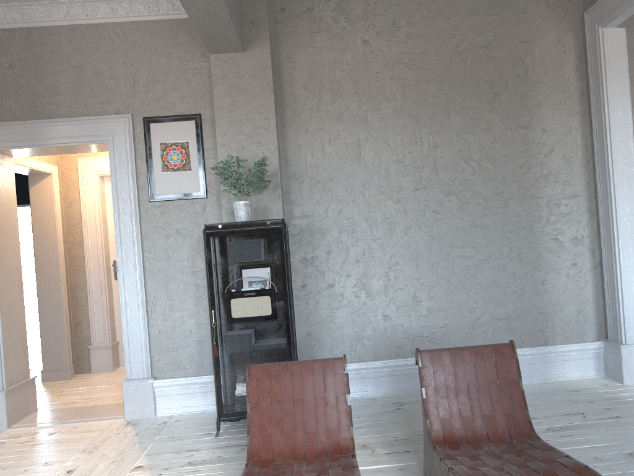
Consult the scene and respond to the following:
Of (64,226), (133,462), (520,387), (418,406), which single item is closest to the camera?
(520,387)

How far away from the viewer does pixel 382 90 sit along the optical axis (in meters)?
4.46

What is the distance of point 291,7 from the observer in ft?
14.5

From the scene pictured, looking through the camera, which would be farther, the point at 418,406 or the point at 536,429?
the point at 418,406

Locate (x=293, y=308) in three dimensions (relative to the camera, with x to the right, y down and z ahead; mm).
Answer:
(-349, 523, 4085)

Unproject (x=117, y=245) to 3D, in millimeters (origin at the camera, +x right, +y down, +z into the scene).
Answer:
(-1769, 56, 4344)

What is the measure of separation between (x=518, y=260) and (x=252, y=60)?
265 cm

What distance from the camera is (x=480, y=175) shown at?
449cm

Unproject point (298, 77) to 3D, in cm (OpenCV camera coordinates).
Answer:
(-34, -129, 442)

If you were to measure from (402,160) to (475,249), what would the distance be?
3.08 ft

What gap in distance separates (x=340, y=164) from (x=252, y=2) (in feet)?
4.61

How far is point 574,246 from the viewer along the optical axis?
4.53 metres

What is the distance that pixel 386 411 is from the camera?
13.2ft

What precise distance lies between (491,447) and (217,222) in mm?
2760

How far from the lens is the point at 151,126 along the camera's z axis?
14.3 ft

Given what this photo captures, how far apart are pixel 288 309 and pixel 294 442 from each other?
4.34 ft

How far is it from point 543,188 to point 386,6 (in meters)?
1.97

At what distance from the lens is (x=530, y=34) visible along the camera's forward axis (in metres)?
4.51

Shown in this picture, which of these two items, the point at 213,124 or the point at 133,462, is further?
the point at 213,124

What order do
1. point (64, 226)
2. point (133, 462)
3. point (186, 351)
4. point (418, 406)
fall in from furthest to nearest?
point (64, 226) > point (186, 351) > point (418, 406) > point (133, 462)

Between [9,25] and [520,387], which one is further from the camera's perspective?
[9,25]

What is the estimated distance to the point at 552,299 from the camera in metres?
4.52

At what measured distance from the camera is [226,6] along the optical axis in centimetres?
338
